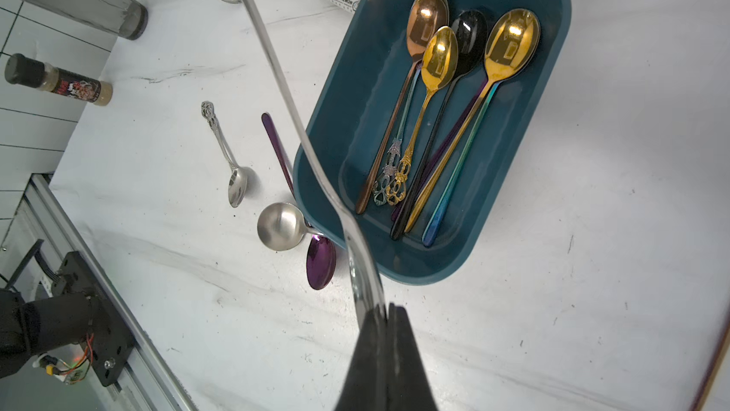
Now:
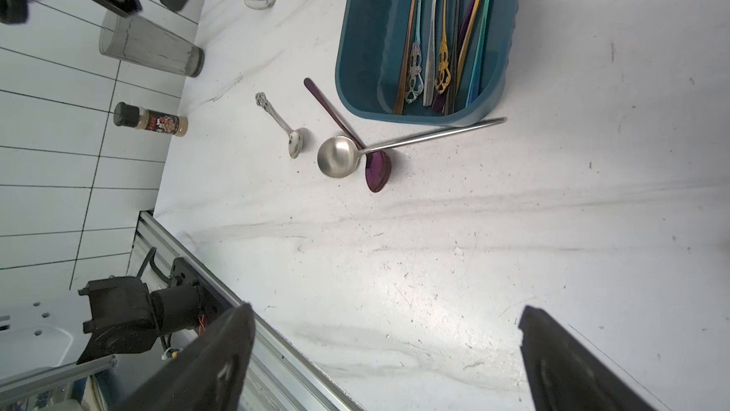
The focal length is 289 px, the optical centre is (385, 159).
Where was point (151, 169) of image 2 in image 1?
[56, 128]
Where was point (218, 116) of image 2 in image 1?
[152, 104]
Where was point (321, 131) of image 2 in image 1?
[269, 182]
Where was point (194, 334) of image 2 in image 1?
[79, 348]
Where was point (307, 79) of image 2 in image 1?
[266, 115]
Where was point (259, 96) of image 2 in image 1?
[207, 106]
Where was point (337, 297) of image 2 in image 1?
[249, 368]
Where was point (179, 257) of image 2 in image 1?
[74, 251]
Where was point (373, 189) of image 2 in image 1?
[311, 282]
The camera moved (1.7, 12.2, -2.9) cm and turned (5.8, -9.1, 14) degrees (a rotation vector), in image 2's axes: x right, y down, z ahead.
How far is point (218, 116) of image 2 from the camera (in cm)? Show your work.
Match in image 1: (152, 104)
Lens distortion: small
Without the rotation = (152, 104) rotated by (-5.8, 9.1, -14) degrees = (218, 184)
Disparity in y = 184 − 116 = 68 px
Pixels from centre = 184 − 159 = 25 px
Depth = (focal length × move down − pixels from centre × move ahead) / disparity = (289 × 12.2 − 25 × (-2.9)) / 68 = (3525.8 − (-72.5)) / 68 = 3598.3 / 68 = 52.9 cm
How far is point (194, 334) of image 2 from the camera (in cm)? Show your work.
Match in image 1: (79, 348)
Lens distortion: small, but non-square pixels can throw off triangulation
Depth ≈ 46.5 cm
